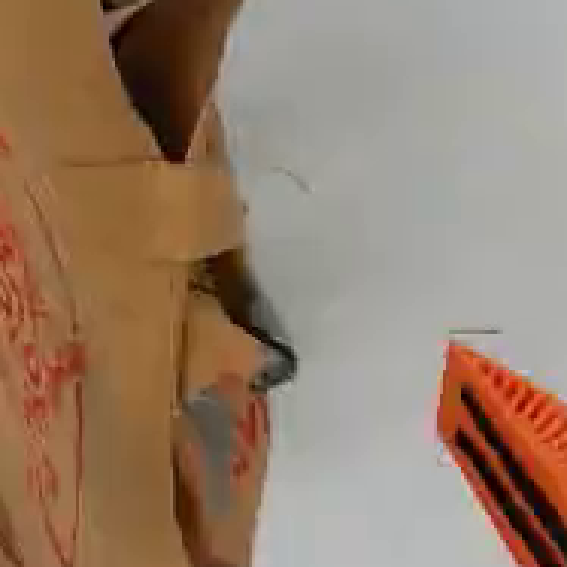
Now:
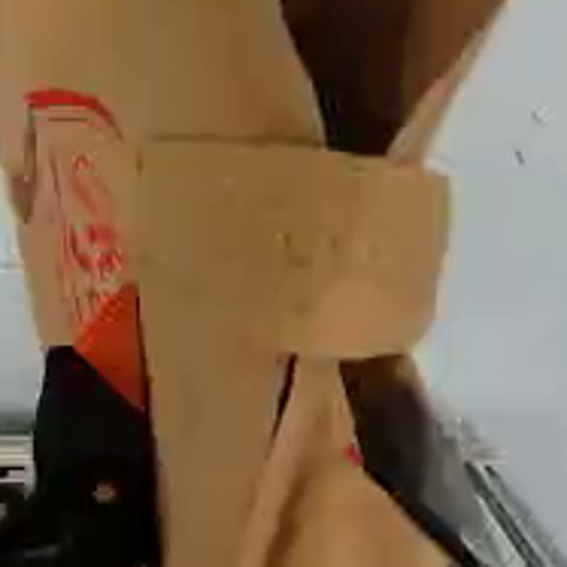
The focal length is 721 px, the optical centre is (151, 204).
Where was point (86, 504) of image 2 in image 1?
on the gripper
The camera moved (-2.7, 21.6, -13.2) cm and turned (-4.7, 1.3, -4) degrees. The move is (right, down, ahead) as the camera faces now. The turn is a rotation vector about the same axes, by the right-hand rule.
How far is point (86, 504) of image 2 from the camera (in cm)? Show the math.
In image 1: it moves with the camera, so can't triangulate
Depth ≈ 12.4 cm
